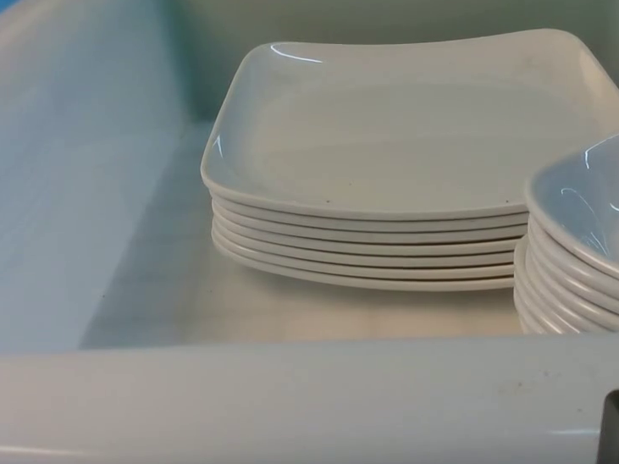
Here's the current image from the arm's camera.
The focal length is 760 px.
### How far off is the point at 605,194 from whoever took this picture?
~30.0 centimetres

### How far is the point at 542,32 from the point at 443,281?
~25.5 centimetres

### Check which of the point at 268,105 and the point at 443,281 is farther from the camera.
the point at 268,105

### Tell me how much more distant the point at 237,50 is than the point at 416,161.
~15.7 centimetres

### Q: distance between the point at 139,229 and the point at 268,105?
~11.3 centimetres

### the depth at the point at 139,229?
~49.2 centimetres

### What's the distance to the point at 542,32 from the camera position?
~53.1 centimetres

